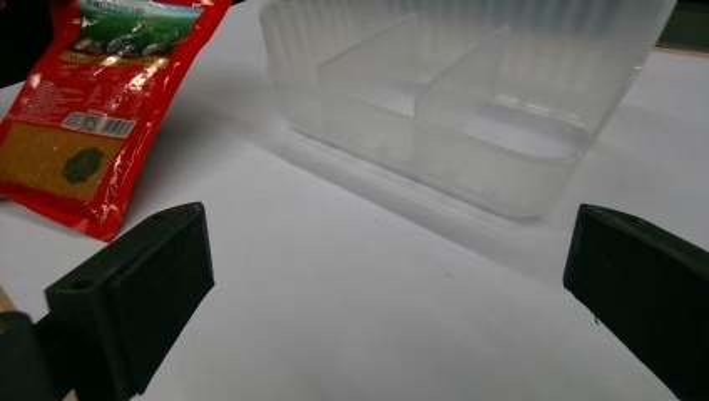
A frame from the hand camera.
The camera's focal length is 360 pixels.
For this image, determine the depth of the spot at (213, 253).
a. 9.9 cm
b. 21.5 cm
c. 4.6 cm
b
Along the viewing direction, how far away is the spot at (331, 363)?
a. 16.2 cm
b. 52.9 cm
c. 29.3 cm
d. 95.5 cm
a
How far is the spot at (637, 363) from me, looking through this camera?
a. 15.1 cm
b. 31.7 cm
a
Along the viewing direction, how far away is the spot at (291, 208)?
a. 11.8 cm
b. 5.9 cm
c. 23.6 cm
c
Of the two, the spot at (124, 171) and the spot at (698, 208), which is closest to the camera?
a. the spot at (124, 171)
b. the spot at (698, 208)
b
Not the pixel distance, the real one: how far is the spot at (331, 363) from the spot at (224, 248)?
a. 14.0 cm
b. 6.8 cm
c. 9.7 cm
c
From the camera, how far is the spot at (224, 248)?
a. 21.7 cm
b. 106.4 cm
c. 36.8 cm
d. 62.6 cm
a
